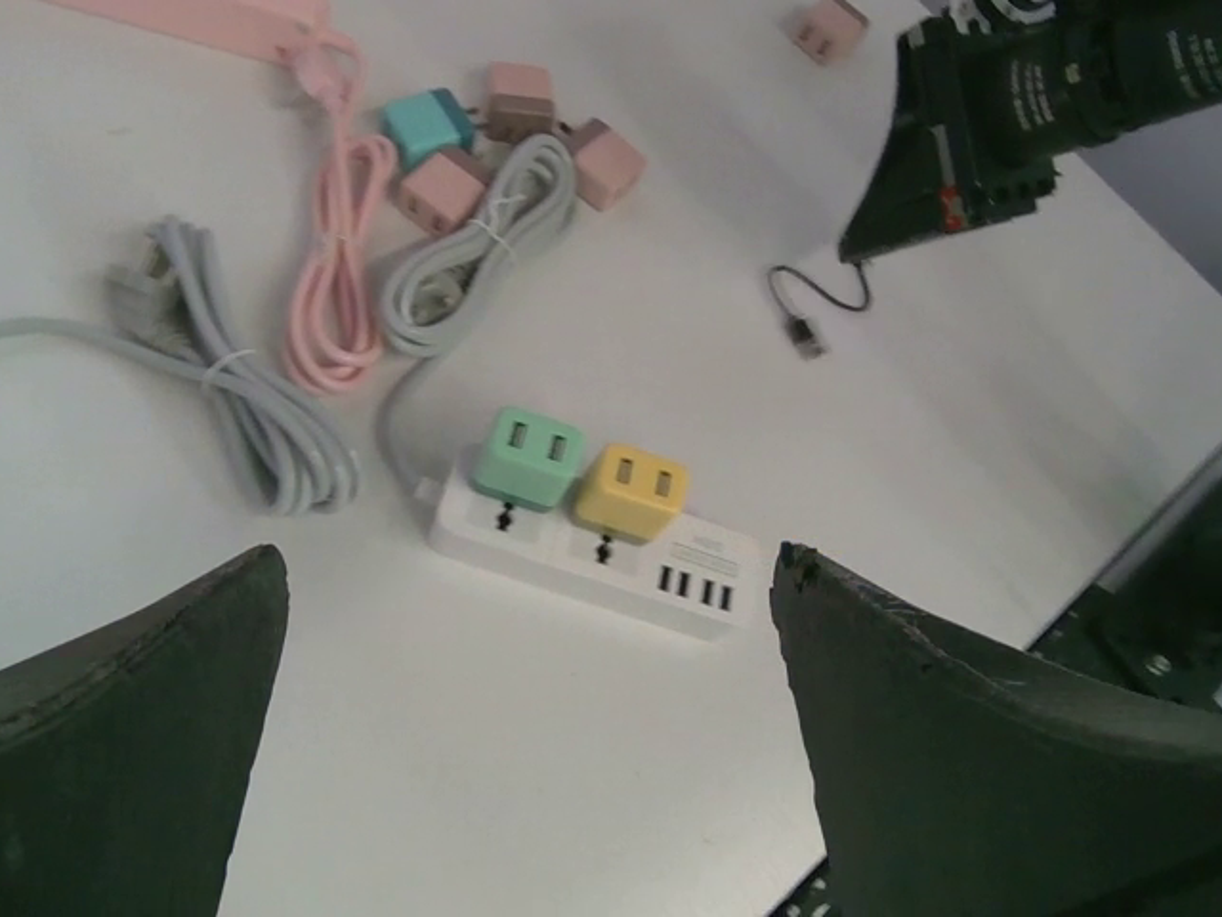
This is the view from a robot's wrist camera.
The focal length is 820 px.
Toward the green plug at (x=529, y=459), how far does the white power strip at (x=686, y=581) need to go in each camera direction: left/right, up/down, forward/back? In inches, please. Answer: left 2.9 inches / up 2.3 inches / back 1.7 inches
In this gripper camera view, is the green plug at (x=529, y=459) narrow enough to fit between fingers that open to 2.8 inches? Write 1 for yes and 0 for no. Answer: 1
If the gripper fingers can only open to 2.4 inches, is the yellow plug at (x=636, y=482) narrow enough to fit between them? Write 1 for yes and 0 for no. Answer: 1
